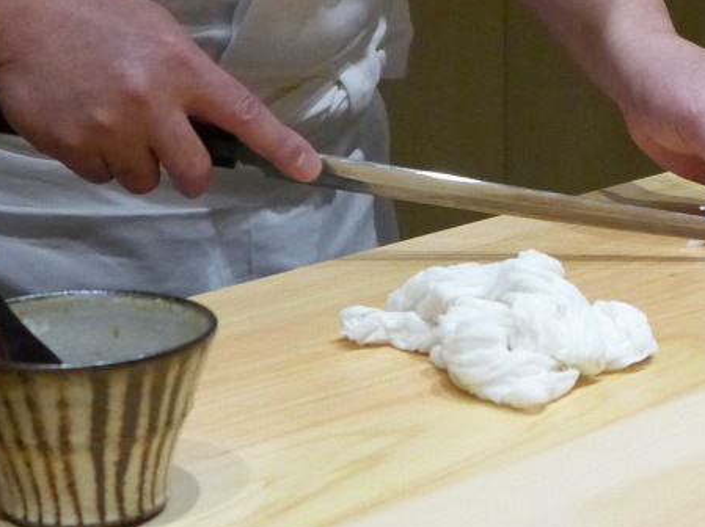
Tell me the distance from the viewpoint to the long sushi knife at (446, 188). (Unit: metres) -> About 1.4 meters
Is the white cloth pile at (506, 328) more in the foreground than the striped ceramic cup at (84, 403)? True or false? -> False
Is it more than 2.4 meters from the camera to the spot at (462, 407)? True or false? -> False
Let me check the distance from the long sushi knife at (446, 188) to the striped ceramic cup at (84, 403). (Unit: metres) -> About 0.3 meters
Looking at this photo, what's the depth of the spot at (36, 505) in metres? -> About 1.1 meters
